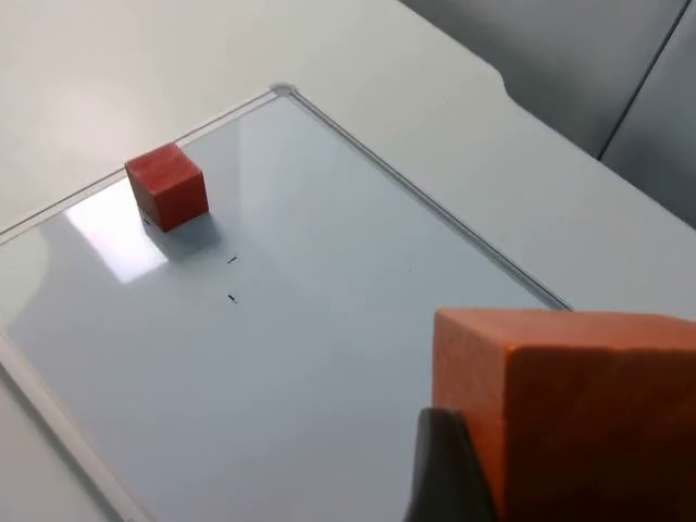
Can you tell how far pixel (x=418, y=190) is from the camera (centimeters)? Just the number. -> 67
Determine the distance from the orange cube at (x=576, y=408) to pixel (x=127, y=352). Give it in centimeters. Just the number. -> 49
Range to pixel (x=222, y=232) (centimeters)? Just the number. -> 62
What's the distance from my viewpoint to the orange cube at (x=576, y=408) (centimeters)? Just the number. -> 9
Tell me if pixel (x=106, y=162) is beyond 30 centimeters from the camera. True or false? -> true
